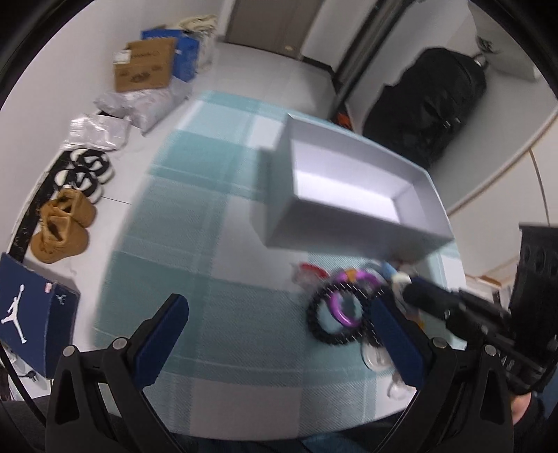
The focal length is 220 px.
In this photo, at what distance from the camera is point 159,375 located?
9.9cm

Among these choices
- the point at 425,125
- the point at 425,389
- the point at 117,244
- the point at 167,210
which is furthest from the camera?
the point at 425,125

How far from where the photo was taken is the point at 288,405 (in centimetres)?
11.4

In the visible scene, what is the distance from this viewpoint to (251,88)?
107.5 centimetres

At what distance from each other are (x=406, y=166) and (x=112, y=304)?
0.983ft

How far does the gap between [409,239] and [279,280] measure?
114 millimetres

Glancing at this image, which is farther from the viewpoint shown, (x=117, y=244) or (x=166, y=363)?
(x=117, y=244)

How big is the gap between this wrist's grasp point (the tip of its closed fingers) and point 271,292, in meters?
0.021

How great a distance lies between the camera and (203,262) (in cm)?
14.4

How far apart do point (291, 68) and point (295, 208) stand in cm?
202.4

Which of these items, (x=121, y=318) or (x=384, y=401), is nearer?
(x=121, y=318)

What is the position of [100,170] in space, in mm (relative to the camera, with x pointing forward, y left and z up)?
(491, 575, 216)

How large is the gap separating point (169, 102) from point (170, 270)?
0.931 meters

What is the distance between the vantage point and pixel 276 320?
142mm

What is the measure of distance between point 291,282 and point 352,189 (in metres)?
0.138

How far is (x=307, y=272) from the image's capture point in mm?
167

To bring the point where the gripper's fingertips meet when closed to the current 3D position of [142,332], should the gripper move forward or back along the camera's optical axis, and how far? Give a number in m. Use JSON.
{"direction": "back", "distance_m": 0.063}

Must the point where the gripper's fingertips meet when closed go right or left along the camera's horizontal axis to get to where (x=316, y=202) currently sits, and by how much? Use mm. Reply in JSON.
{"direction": "right", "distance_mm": 22}

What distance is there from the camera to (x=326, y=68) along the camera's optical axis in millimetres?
1732

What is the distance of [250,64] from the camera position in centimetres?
129.2

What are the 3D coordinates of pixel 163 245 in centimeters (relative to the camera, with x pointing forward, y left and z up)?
(13.9, 8.2, -0.5)

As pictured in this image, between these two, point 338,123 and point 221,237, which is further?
point 338,123

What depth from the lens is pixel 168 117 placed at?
2.514 ft

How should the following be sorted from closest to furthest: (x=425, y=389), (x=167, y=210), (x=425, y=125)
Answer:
(x=425, y=389)
(x=167, y=210)
(x=425, y=125)

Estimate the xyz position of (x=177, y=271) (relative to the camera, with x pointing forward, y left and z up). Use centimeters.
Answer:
(13.5, 6.9, -2.3)

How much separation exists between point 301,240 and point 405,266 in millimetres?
130

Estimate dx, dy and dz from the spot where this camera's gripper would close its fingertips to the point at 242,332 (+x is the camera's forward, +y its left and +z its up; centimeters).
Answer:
(0.0, 2.4, -2.8)
